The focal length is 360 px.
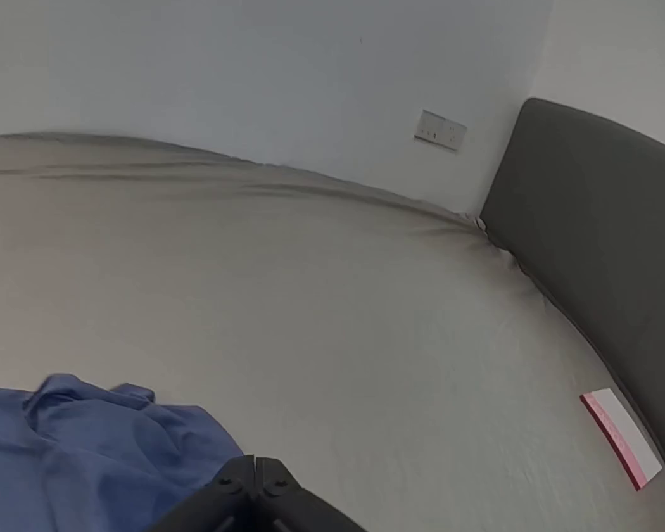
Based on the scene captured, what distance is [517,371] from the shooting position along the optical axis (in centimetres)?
53.7

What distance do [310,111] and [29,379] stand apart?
100.9 centimetres

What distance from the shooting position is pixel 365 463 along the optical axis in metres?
0.307

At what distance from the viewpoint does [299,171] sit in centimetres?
108.8

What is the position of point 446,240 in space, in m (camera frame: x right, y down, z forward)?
(0.317, -0.075, 0.980)

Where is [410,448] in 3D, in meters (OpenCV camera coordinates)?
(0.088, 0.183, 0.340)

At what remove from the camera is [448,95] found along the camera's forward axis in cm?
108.8

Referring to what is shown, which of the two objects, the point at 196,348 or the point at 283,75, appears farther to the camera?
the point at 283,75

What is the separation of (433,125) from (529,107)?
13.97 inches

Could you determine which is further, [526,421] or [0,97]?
[0,97]

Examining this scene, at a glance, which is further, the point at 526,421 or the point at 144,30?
the point at 144,30

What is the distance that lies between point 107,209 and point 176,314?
327 mm

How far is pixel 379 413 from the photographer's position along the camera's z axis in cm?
36.9

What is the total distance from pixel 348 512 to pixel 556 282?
88.9 cm

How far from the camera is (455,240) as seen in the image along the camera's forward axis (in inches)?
39.64

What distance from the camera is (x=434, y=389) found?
434 millimetres

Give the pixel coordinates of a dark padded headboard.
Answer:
(663, 315)

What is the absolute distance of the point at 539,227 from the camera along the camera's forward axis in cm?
98.5
